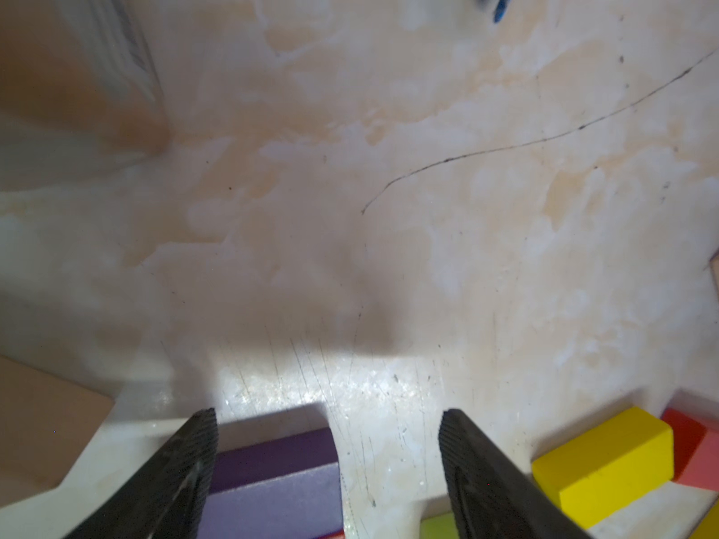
- In the wrist cam view, is the purple block at x=274, y=497 up or down from where the gripper points, and by how much, in inches? Return JSON. Count up as positive.
- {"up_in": -0.9}
- Looking down from my wrist, is the yellow block at x=616, y=463 off to my left? Return JSON.
- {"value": false}
- which way to nudge the arm for the purple block at x=274, y=497, left or right
Return JSON.
- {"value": "left"}
- What is the remaining forward travel for the fingers to reach the yellow block at x=616, y=463, in inches? Return JSON.
- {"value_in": 0.7}
